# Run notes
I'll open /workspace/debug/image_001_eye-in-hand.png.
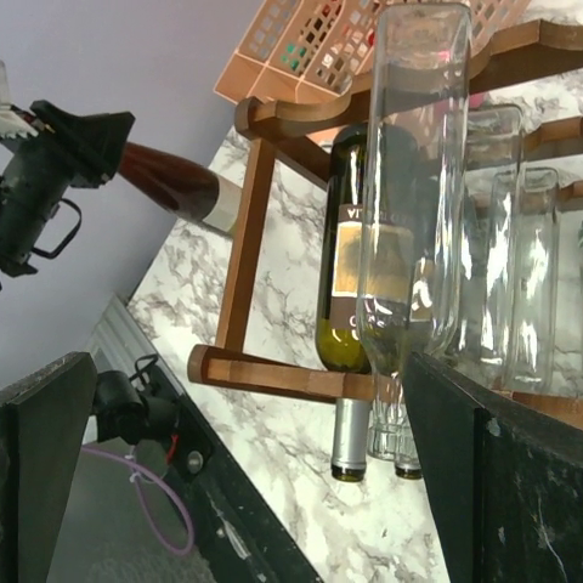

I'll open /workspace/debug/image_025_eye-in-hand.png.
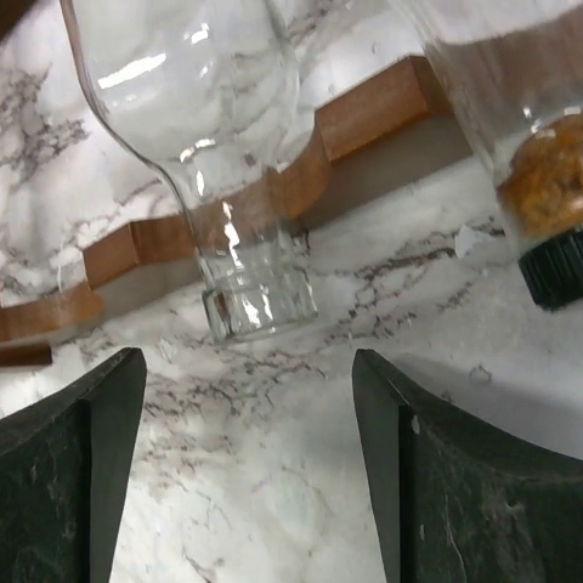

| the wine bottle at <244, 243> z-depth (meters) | 0.142 |
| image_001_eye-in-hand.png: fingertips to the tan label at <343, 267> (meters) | 0.281 |
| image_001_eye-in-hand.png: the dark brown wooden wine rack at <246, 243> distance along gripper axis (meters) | 0.220 |
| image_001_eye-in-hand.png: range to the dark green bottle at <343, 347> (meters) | 0.415 |
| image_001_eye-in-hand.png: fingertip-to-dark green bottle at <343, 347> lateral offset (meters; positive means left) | -0.064 |
